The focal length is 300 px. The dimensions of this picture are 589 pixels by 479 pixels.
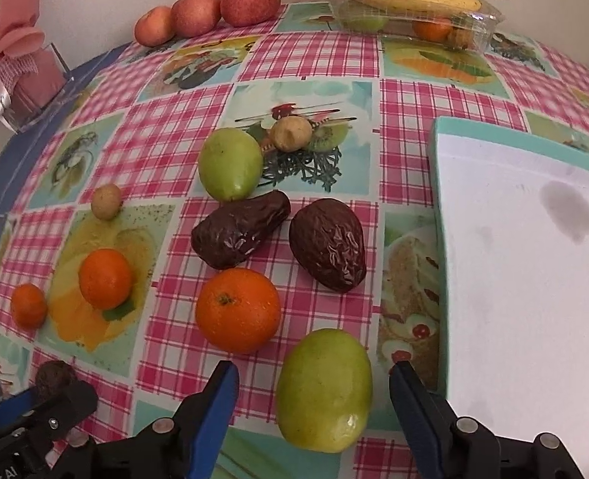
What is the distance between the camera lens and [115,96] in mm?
296

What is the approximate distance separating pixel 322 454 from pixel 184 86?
0.32 metres

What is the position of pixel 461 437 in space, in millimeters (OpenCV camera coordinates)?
(42, 48, 55)

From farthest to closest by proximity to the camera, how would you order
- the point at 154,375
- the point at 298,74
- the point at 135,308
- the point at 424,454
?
the point at 298,74 → the point at 135,308 → the point at 154,375 → the point at 424,454

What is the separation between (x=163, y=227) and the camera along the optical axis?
7.31 inches

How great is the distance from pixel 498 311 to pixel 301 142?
15.0 centimetres

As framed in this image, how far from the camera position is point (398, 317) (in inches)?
5.42

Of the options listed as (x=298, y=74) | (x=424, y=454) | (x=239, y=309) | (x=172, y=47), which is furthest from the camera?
(x=172, y=47)

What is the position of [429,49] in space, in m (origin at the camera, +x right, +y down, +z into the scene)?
(0.131, -0.203, 0.245)

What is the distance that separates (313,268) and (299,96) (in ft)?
0.50

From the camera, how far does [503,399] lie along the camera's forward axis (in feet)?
0.34

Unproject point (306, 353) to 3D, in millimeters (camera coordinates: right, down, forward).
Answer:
(4, 42, 106)

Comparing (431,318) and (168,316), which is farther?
(168,316)

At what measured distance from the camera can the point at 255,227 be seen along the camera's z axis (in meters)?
0.15

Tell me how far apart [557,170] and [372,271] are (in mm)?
164

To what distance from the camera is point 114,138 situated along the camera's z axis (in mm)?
251

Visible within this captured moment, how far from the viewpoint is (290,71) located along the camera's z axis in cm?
24.0

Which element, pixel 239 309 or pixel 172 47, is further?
pixel 172 47

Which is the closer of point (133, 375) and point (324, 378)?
point (324, 378)

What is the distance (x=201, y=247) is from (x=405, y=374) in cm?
10.7

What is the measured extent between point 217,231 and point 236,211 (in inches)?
0.55

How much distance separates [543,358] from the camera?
109mm

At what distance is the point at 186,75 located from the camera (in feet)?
0.90
